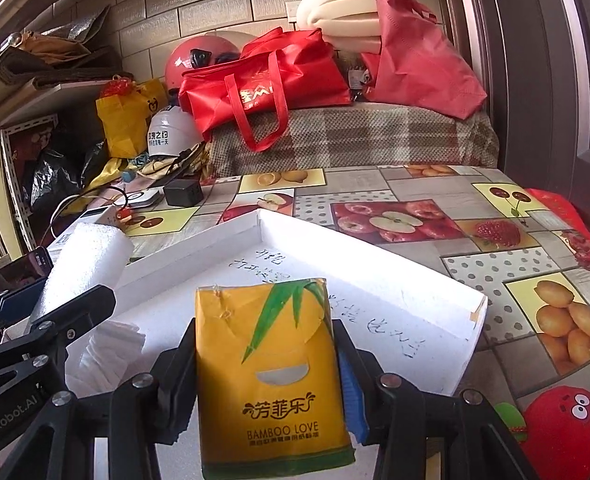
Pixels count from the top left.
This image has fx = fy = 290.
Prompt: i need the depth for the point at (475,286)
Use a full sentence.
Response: The camera depth at the point at (475,286) is 234 mm.

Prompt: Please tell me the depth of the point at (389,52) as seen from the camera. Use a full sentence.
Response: Seen from the camera, the point at (389,52) lies at a depth of 530 mm.

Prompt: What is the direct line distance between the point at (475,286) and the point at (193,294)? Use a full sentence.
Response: Measured point to point, the point at (475,286) and the point at (193,294) are 267 mm apart.

